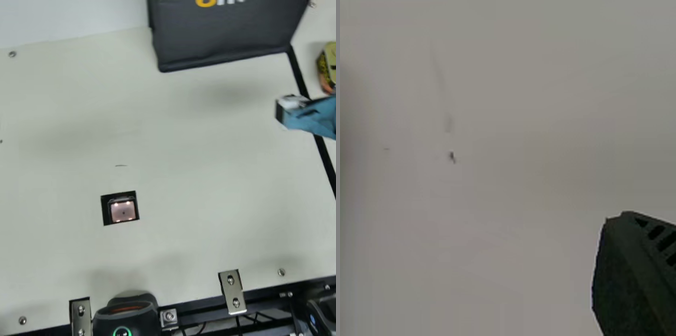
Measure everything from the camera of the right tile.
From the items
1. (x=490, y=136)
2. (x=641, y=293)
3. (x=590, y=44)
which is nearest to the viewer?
(x=641, y=293)

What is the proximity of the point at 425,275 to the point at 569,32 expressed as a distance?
286 mm

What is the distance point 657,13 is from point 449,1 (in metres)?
0.212

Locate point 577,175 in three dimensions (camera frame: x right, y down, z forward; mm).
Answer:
(59, 6, 506)

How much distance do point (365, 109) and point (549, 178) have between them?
6.98 inches

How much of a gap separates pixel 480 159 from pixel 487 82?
3.26 inches

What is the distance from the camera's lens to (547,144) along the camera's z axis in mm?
517

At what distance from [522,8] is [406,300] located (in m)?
0.320

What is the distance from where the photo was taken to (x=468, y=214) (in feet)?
1.561

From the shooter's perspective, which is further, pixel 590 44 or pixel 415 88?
pixel 590 44

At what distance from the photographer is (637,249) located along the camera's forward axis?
10.4 centimetres

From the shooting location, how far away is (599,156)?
0.518 meters

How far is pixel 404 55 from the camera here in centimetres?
54.2

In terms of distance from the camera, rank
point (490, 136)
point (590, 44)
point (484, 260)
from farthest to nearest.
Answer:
1. point (590, 44)
2. point (490, 136)
3. point (484, 260)

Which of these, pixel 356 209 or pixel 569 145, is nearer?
pixel 356 209

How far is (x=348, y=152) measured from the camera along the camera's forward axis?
0.487m

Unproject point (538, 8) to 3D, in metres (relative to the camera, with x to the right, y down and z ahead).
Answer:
(0.030, -0.163, 0.589)

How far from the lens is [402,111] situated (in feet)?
1.683

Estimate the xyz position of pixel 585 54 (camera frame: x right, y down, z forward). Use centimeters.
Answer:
(7.3, -11.0, 56.8)

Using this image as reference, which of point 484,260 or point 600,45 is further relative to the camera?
point 600,45

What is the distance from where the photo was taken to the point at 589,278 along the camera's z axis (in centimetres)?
46.5

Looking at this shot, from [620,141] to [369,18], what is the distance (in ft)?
0.888

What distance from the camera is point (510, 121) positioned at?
20.57 inches
